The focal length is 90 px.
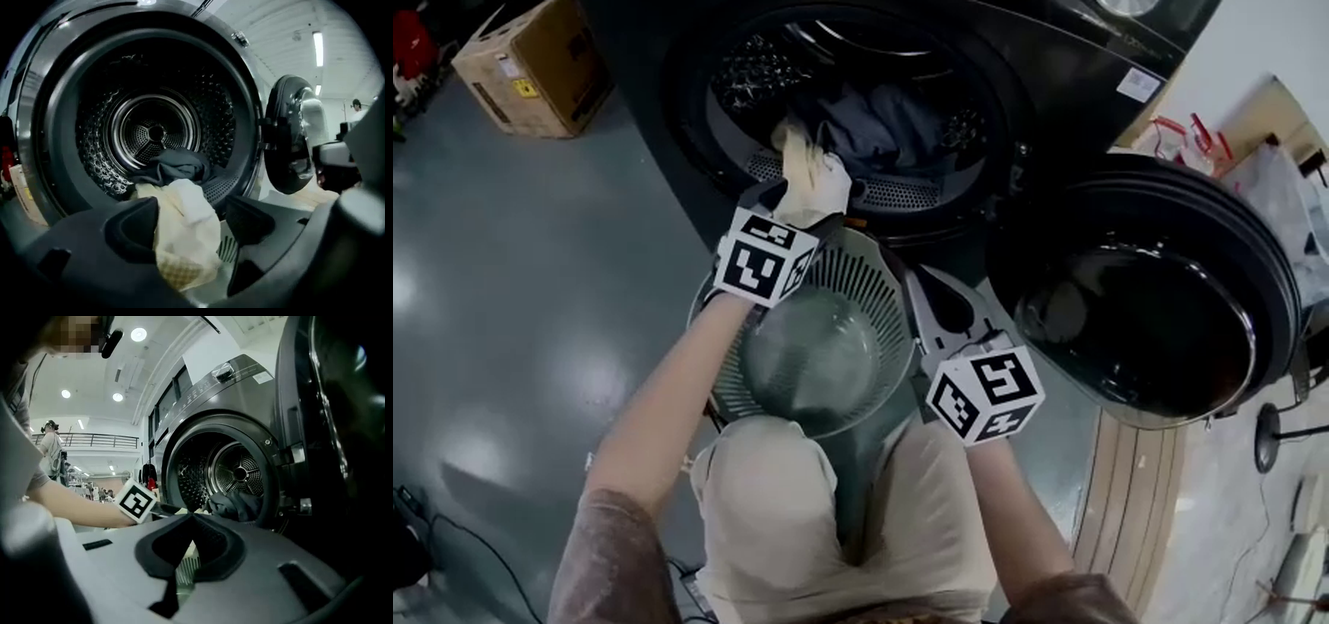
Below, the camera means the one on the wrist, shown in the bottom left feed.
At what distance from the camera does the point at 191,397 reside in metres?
0.270

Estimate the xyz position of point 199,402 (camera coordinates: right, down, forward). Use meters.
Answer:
(0.021, -0.206, 0.243)

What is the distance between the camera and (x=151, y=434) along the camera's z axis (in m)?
4.176

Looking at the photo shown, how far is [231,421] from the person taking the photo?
0.650 feet

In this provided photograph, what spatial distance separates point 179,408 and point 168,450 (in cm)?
18.2

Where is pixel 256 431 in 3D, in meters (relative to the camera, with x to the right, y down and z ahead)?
(0.133, -0.079, 0.158)

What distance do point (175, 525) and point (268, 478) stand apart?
0.600ft

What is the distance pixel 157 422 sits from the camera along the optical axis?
363.0 centimetres

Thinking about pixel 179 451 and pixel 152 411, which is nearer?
pixel 179 451

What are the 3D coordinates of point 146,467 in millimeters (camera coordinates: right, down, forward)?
(-1645, -64, 3033)

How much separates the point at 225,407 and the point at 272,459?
0.518 feet

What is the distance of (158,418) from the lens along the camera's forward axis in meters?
3.669

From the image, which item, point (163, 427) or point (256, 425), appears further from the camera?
point (163, 427)

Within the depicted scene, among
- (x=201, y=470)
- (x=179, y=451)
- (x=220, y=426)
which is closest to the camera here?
(x=220, y=426)

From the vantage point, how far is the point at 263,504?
0.154 meters

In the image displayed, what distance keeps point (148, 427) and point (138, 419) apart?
128.9 cm

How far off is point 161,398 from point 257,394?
190.96 inches

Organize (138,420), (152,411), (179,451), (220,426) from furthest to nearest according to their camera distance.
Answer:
(138,420), (152,411), (179,451), (220,426)

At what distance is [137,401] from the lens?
3630 millimetres

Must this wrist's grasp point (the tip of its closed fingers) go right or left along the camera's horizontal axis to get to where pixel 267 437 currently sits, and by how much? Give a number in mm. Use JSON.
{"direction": "right", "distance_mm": 153}

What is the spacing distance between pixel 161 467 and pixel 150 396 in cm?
495.6

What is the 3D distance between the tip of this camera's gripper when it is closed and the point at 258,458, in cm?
16.9

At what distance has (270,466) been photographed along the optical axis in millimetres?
143

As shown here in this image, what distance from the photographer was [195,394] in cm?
25.6

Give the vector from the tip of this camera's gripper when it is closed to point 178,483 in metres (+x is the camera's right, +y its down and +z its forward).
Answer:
(-0.068, 0.023, 0.365)

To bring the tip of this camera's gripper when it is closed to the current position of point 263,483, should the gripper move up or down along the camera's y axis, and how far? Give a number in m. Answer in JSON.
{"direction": "up", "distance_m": 0.024}

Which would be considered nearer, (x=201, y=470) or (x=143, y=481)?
(x=201, y=470)
